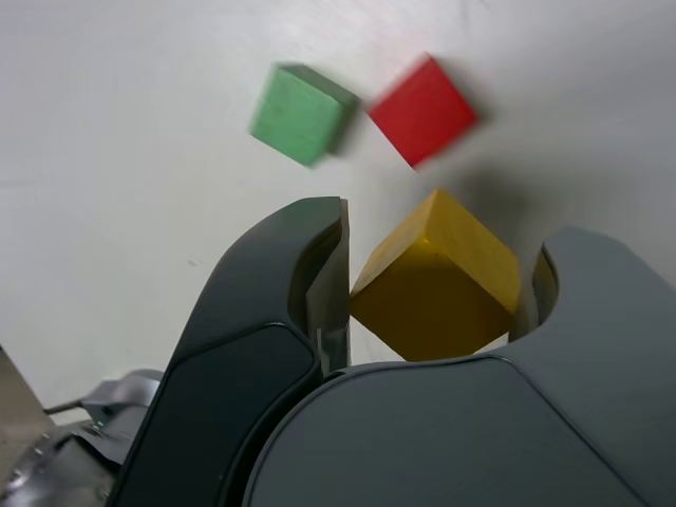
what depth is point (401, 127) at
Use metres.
0.204 metres.
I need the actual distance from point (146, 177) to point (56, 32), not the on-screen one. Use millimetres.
105 millimetres.
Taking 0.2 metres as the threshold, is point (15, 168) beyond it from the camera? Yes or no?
Yes.
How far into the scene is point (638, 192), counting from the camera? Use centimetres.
22.4 centimetres.
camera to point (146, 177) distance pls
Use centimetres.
30.1 centimetres.
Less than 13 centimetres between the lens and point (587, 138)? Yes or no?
No.
